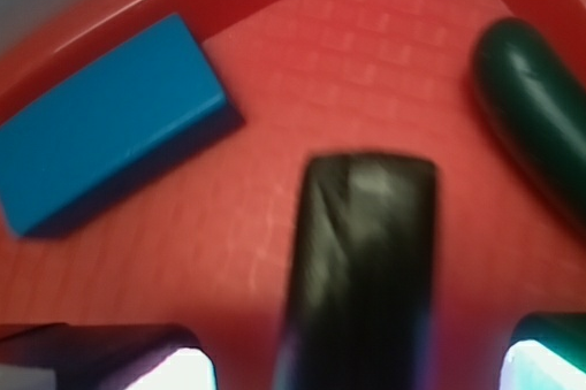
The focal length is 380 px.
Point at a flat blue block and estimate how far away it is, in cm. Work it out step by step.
Location: (106, 134)
Edges: (68, 78), (135, 186)
Size in the image = √((135 - 68)² + (186 - 78)²) = 127 px
Physical size ≈ 3.2 cm
Distance = focal length · physical size / size in the image = 380 · 3.2 / 127 = 9.6 cm
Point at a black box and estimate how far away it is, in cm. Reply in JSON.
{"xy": [358, 312], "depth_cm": 5.6}
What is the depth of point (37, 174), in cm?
8.7
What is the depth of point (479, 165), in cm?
10.2
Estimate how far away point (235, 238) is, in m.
0.10
